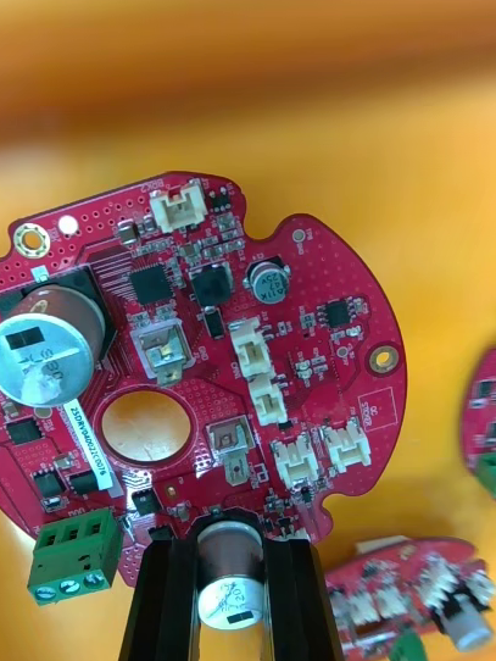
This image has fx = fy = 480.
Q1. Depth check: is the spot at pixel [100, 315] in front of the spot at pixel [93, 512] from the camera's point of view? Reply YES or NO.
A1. YES.

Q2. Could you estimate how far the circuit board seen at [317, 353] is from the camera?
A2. 5.3 inches.

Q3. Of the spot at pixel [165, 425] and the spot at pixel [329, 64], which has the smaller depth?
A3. The spot at pixel [329, 64].

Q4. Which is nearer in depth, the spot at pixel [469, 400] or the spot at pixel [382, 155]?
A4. The spot at pixel [382, 155].

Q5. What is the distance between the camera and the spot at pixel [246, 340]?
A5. 5.0 inches.

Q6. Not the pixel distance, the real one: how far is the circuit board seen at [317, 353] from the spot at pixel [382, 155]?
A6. 2.2 inches.

